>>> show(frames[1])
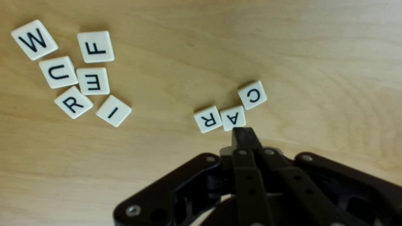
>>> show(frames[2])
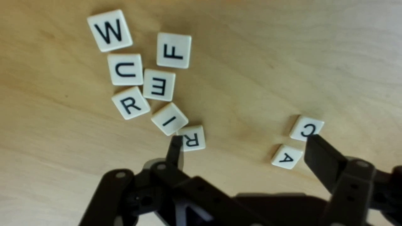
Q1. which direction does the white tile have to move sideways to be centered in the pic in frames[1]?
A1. right

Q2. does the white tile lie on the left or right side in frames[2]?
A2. left

